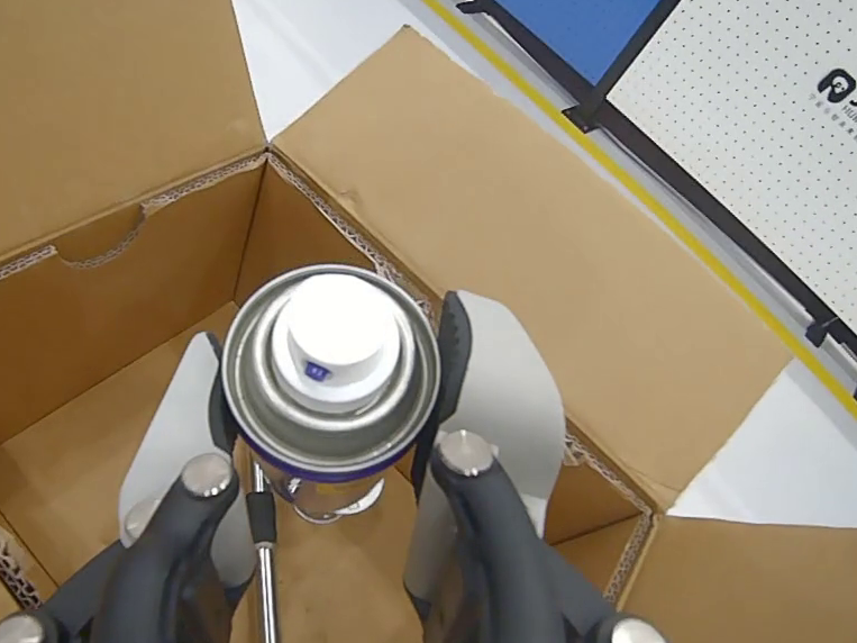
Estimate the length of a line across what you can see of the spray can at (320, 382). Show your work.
Real size ~ 4.0 cm
Edges: (232, 323), (412, 444)
Size in pixels = sqrt((412 - 232)**2 + (444 - 323)**2) = 217 px
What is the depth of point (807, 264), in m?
1.732
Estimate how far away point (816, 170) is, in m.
1.620
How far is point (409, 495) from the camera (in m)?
0.399
